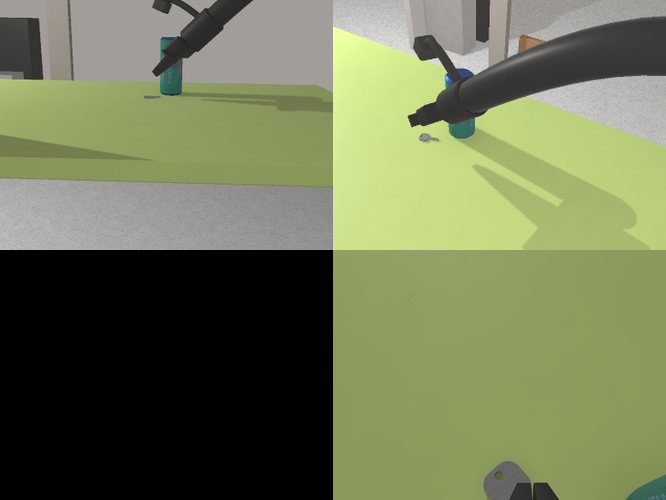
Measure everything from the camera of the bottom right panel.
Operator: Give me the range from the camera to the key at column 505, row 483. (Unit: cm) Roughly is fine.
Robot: Maybe 18 centimetres.
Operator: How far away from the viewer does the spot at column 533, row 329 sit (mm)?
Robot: Roughly 213 millimetres from the viewpoint.
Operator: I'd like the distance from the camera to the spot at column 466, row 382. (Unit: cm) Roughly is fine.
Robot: The spot at column 466, row 382 sits about 20 centimetres away.
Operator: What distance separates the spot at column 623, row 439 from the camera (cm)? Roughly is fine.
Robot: Maybe 19 centimetres.
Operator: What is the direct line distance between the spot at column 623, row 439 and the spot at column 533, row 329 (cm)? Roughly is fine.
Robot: Estimated: 7 centimetres.
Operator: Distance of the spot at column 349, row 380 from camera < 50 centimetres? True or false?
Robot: true
